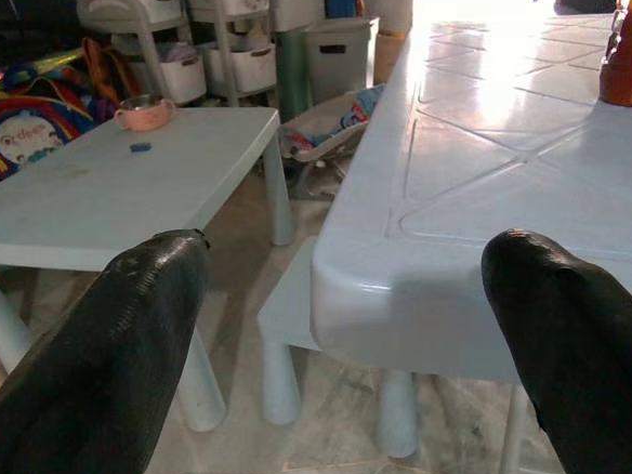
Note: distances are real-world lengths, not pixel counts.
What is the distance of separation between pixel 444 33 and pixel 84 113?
98.3 centimetres

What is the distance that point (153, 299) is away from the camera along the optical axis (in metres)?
0.072

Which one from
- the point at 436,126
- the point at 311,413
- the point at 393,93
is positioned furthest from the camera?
the point at 311,413

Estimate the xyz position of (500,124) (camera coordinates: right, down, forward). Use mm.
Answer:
(119, -72, 277)

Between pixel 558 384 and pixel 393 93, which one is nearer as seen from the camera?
pixel 558 384

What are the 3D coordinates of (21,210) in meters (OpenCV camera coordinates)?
(-0.540, -0.049, 0.799)

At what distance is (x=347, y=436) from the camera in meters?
0.806

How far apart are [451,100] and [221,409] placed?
28.21 inches

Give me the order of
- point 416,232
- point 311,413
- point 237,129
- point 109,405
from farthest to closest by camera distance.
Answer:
point 237,129 > point 311,413 > point 416,232 > point 109,405

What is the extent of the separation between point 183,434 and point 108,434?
2.823 ft

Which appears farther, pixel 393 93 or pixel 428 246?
pixel 393 93

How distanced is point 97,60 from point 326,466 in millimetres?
1186

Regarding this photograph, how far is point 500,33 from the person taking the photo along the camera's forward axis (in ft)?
1.881

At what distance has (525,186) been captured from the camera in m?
0.201

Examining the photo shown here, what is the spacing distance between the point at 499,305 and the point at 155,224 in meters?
0.677

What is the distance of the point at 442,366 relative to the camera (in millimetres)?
150

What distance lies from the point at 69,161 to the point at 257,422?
0.667 meters

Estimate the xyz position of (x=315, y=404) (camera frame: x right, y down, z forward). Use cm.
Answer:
(0.0, 32.4, 85.0)

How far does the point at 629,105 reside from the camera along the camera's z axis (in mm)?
290

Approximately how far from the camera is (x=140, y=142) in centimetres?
98.0

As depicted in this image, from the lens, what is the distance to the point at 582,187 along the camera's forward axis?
0.650 feet

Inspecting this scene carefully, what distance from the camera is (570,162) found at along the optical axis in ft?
0.730

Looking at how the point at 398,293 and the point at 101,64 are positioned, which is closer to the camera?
the point at 398,293
